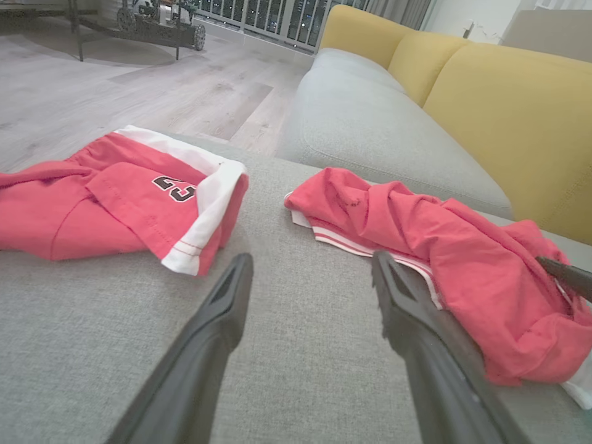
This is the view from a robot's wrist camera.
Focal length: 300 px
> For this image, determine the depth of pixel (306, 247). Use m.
approx. 0.28 metres
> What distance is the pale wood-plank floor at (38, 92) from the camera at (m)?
approx. 1.28 metres
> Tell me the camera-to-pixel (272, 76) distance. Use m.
approx. 2.69 metres
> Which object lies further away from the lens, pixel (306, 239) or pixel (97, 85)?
pixel (97, 85)
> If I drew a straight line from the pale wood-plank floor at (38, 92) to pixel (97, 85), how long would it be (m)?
approx. 0.27 metres
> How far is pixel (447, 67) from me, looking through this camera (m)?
approx. 1.42 metres
